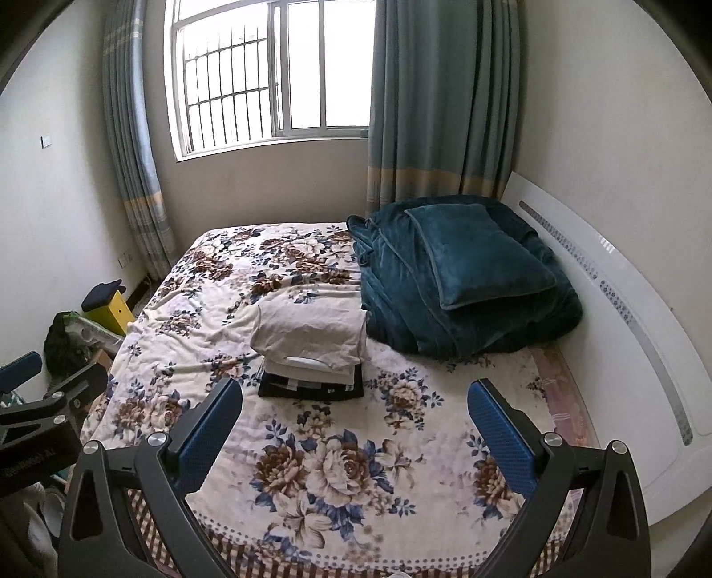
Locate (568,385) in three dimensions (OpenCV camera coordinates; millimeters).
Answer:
(777, 307, 736)

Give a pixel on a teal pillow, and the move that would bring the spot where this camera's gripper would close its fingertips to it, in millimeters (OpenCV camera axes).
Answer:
(476,254), offset (386, -187, 668)

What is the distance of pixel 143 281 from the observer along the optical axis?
178.0cm

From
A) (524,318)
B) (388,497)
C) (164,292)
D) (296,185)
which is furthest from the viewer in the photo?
(296,185)

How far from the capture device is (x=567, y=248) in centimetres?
86.9

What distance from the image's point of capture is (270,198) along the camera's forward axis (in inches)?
64.14

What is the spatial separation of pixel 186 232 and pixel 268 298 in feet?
4.231

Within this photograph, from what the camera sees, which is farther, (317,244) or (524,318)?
(317,244)

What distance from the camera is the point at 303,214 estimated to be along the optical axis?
1.699 metres

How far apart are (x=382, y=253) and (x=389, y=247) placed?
0.036 m

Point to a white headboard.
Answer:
[623,320]

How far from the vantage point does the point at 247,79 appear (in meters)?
1.252

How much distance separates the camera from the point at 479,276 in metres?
0.728

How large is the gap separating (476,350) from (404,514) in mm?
509

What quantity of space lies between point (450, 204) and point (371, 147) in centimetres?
56.2

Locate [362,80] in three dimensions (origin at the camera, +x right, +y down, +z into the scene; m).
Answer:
(0.044, -1.318, 1.238)

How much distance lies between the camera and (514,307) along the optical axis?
0.750 m

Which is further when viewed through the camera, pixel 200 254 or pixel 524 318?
pixel 200 254

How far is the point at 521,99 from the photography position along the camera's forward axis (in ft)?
3.448
